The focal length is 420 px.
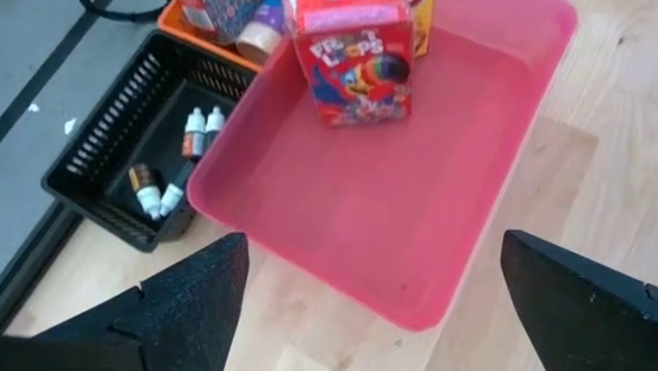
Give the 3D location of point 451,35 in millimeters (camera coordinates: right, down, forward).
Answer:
(109, -132, 367)

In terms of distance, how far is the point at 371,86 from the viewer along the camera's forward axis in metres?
0.291

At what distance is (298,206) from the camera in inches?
13.40

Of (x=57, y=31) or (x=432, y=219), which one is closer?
(x=432, y=219)

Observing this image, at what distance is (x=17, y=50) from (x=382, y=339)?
180.2 centimetres

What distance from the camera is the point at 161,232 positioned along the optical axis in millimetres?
293

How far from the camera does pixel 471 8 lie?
0.339 metres

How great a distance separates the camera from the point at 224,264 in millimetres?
89

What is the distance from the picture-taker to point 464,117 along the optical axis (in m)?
0.344

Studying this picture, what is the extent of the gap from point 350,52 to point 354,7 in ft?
0.094

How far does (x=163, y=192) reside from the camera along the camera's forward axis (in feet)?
1.167

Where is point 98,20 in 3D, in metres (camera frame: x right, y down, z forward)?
(-0.841, -0.602, 1.509)

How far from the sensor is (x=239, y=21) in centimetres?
35.4

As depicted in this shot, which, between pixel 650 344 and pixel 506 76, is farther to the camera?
pixel 506 76

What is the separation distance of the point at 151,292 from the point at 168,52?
33.2cm

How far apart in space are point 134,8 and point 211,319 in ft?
5.438

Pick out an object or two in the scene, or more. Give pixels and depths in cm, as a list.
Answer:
- black basket (120, 156): 36.1 cm

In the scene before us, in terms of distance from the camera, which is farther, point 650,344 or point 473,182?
point 473,182
